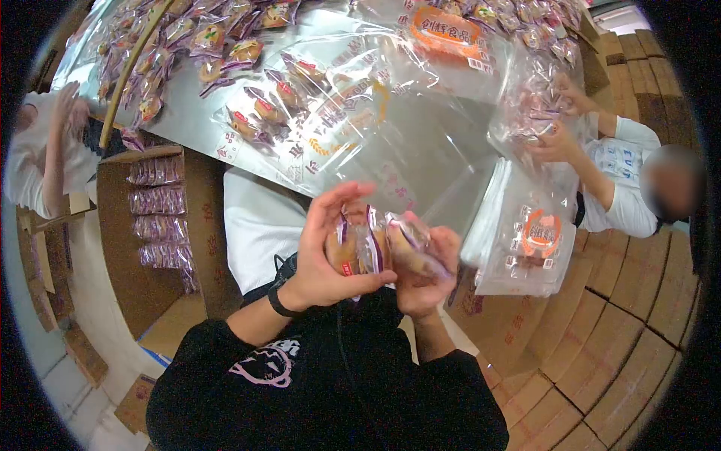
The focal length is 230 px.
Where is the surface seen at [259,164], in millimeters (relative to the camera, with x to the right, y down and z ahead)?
(-170, -103, 375)

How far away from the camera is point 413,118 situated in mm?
401

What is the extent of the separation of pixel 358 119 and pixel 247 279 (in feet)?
1.30

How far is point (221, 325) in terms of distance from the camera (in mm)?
308

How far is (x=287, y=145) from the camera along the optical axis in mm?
377

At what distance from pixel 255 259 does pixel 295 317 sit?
196 millimetres

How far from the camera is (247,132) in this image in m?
0.31

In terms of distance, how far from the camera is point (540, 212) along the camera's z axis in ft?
1.46

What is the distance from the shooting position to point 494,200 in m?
0.43

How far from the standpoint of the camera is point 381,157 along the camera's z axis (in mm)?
405

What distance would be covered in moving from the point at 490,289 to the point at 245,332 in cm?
51.1

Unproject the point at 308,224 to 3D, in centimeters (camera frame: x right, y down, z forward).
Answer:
(-4.8, 0.2, 23.2)

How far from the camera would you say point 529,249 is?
458 millimetres

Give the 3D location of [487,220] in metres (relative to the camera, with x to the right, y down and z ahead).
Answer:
(0.282, -0.006, 0.437)

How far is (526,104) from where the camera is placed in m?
0.42
